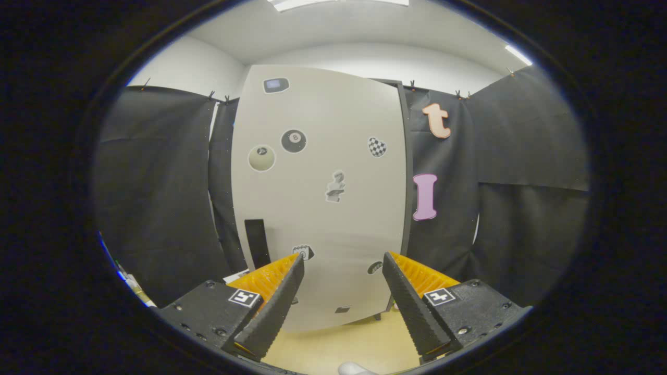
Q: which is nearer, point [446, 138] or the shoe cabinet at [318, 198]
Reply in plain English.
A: I'd say the shoe cabinet at [318, 198].
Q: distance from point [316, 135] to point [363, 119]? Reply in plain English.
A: Around 112 mm, point to point.
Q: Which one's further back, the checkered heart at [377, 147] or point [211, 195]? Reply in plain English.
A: It's point [211, 195].
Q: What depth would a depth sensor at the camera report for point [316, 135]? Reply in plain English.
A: Estimated at 286 mm.
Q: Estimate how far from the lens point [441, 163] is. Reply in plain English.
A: Approximately 887 mm.
